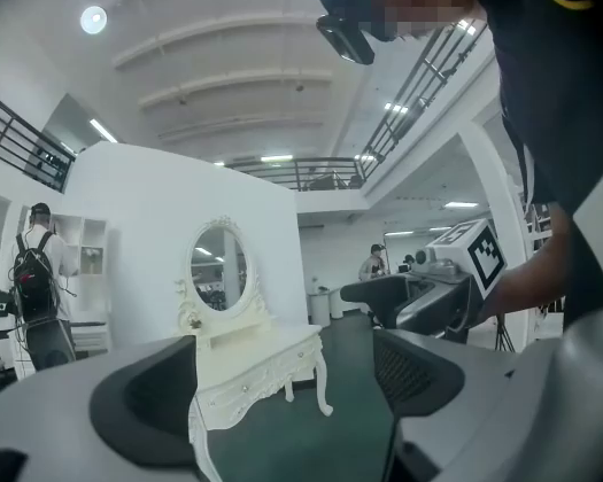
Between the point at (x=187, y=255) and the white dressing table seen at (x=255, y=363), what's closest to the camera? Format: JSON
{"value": "white dressing table seen at (x=255, y=363)"}
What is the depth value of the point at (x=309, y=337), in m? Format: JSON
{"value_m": 0.986}
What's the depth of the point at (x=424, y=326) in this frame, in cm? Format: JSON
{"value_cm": 10.9}
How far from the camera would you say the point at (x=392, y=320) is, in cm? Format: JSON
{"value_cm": 11.6}
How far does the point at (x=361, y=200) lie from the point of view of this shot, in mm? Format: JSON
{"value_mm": 3467}
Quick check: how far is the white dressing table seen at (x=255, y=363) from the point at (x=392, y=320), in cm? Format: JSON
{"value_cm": 77.7}
